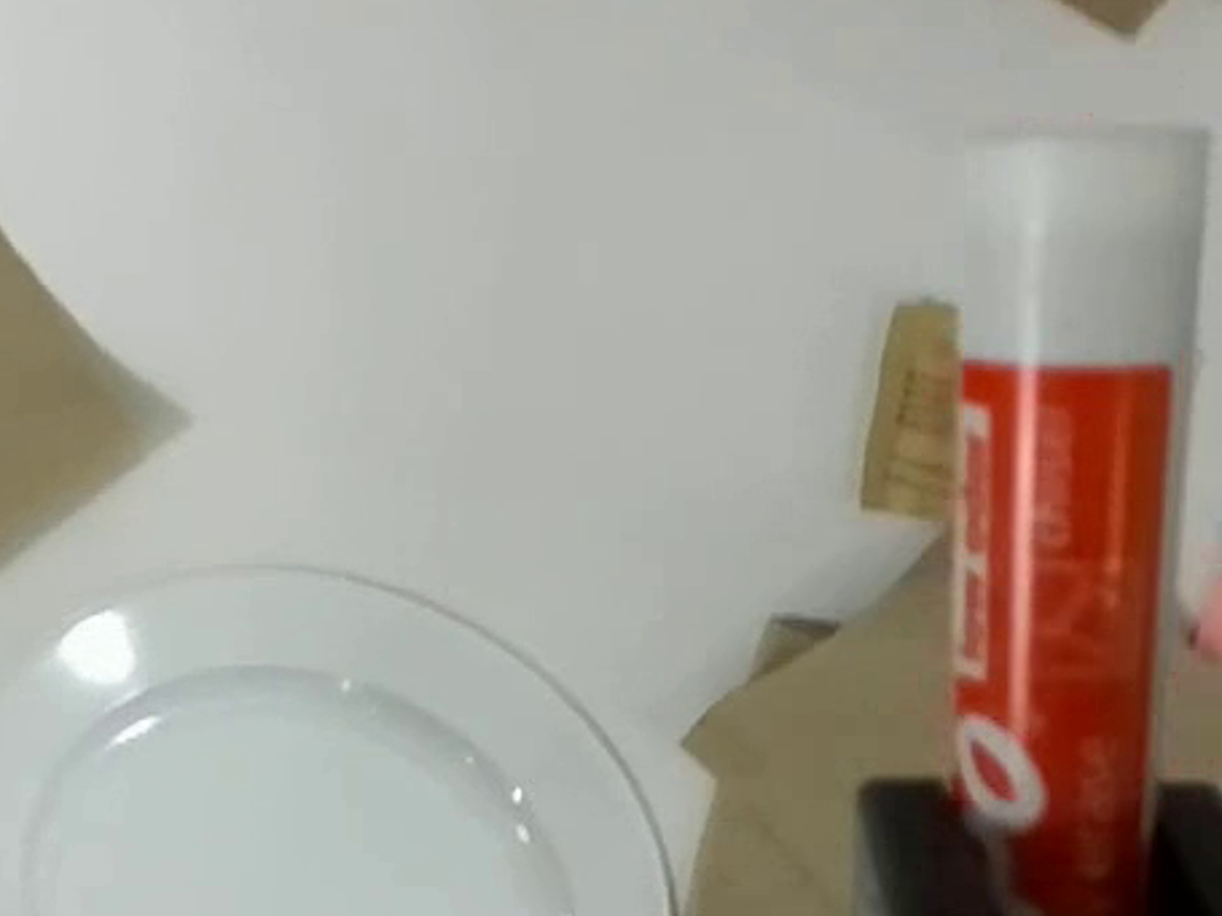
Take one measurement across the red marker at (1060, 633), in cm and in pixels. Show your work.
Real size ≈ 1.6 cm
Endpoints: (951, 624), (1162, 642)
Size in pixels = sqrt((1162 - 951)^2 + (642 - 624)^2) = 212 px
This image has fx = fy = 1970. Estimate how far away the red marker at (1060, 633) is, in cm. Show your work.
Depth = focal length * real size / size in pixels = 1970 * 1.6 / 212 = 14.9 cm
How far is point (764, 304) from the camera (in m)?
0.427
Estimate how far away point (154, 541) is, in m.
0.464
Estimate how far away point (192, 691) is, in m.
0.473
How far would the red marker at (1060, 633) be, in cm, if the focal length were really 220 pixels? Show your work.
Depth = focal length * real size / size in pixels = 220 * 1.6 / 212 = 1.7 cm
